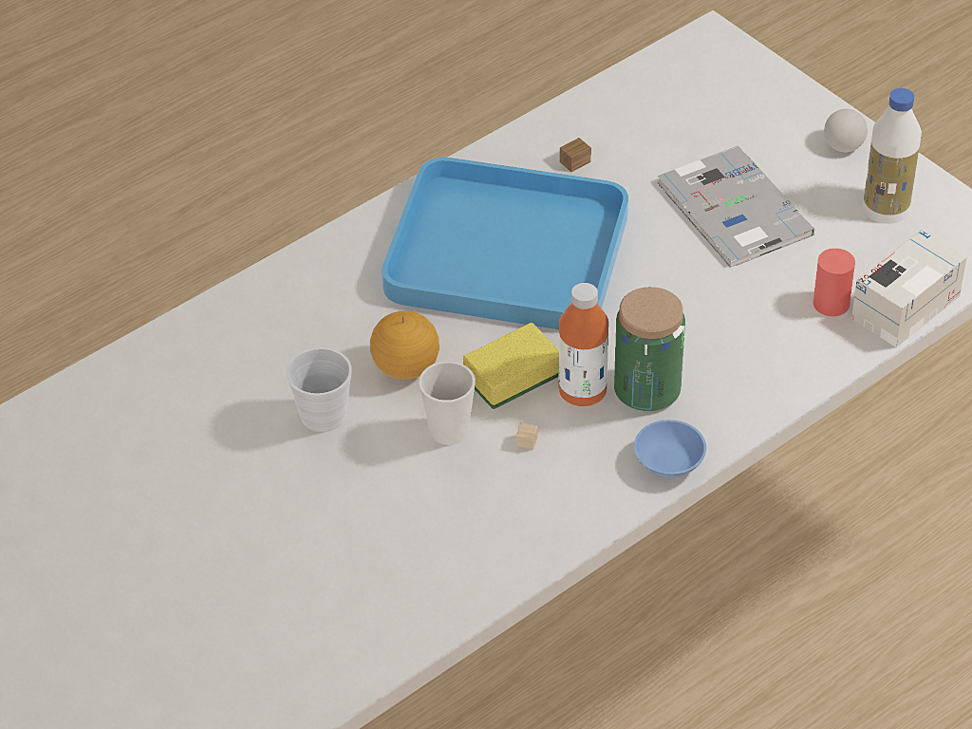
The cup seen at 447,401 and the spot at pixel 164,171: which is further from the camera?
The spot at pixel 164,171

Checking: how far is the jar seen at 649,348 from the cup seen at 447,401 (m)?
0.24 meters

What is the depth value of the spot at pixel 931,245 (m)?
2.94 meters

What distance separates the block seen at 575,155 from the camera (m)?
3.12 meters

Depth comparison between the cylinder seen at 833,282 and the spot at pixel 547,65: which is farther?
The spot at pixel 547,65

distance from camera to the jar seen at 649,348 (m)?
2.76 meters

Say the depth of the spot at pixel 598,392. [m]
2.84 meters

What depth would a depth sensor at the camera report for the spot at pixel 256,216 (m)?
3.98 meters

